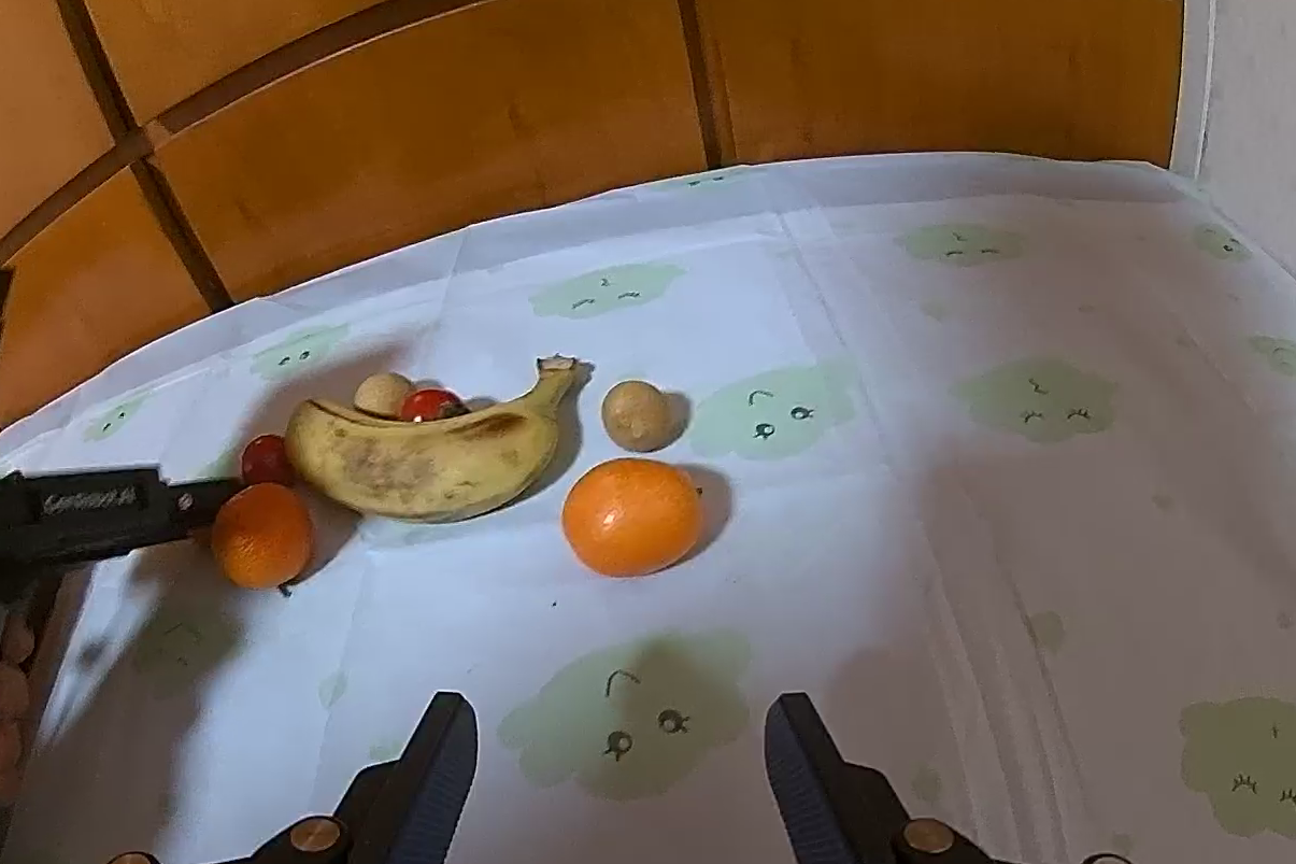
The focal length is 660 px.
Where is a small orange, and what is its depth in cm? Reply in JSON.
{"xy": [630, 519], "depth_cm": 18.0}
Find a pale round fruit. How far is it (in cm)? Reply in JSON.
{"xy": [636, 412], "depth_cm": 21.8}
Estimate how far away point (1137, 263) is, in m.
0.253
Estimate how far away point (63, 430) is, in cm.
38.7
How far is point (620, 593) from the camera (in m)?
0.196
